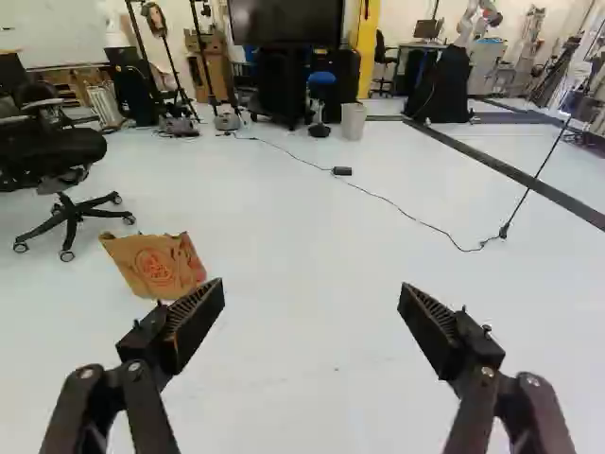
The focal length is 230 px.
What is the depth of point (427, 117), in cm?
349.1
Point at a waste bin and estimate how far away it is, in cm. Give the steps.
Pixel: (354, 122)
Endpoints: (340, 121), (364, 121)
Size in pixels = 364 - 340 = 24 px
True size ≈ 29.0 cm
Distance = focal length × true size / size in pixels = 230 × 29.0 / 24 = 277.9 cm
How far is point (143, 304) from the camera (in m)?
1.107
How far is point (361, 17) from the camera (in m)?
3.599
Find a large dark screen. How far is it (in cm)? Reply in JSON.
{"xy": [285, 21], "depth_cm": 249.9}
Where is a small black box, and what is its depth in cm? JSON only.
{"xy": [342, 170], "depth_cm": 213.0}
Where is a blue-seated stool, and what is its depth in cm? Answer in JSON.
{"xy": [321, 78], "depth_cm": 238.4}
